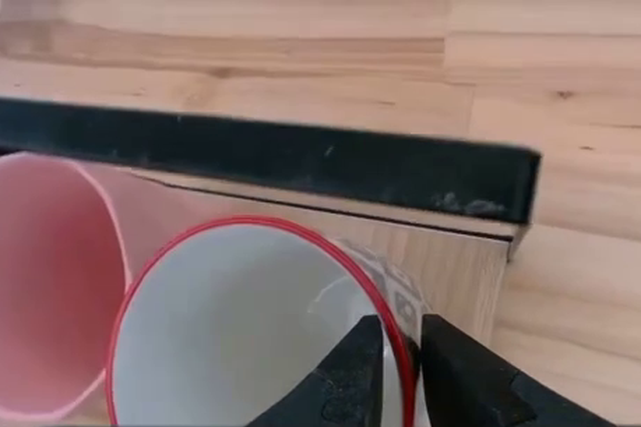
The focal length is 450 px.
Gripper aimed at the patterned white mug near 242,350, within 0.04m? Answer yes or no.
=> no
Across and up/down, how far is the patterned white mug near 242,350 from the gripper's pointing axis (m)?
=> 0.050m left and 0.025m down
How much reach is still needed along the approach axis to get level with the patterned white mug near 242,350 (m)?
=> 0.031m
